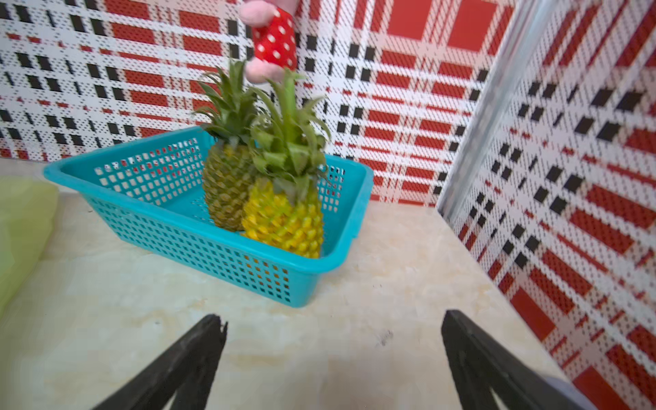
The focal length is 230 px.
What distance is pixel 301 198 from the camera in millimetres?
233

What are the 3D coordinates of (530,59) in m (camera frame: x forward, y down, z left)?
(0.402, -0.233, -0.352)

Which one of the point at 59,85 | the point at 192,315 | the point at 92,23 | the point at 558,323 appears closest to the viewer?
the point at 192,315

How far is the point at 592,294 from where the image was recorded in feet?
0.954

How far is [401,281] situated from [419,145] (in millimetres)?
303

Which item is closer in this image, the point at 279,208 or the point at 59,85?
the point at 279,208

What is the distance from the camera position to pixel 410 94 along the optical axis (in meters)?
0.467

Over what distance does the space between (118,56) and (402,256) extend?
0.616m

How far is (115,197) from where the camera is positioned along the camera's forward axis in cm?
23.2

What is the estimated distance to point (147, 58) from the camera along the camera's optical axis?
0.429m

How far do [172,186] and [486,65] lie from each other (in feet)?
2.020

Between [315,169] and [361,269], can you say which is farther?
[361,269]

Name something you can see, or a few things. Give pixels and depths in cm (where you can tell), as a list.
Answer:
- teal basket (149,219)
- yellow pineapple (284,224): 24.0 cm
- greenish pineapple (227,188): 32.7 cm

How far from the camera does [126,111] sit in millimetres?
473

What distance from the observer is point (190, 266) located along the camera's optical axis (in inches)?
11.68

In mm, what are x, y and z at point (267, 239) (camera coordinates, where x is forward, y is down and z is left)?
(246, 38, 68)

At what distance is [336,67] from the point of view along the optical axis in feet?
1.458

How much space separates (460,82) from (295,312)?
19.29 inches
